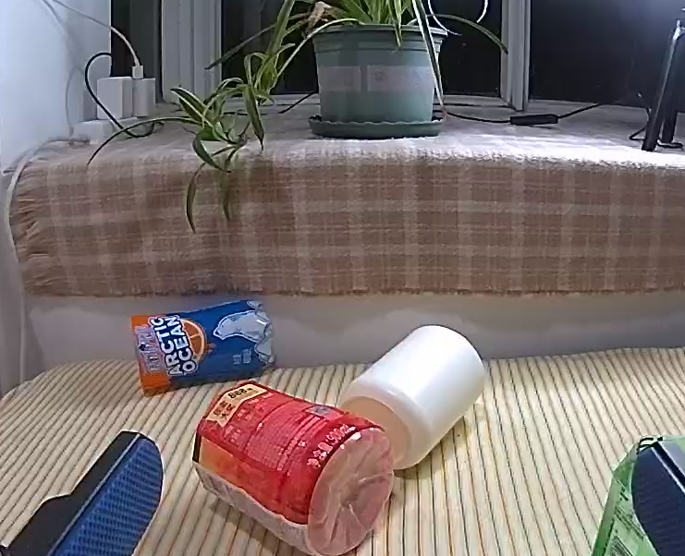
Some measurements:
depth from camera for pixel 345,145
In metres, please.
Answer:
Its depth is about 0.506m.
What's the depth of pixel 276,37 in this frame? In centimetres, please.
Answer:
The camera is 45.1cm from pixel 276,37.
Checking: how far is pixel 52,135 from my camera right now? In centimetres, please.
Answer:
59.4cm.
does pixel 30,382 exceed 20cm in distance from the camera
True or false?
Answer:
true
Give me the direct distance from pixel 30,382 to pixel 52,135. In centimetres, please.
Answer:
roughly 28.9cm
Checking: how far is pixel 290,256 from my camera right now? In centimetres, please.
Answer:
Roughly 50.9cm.
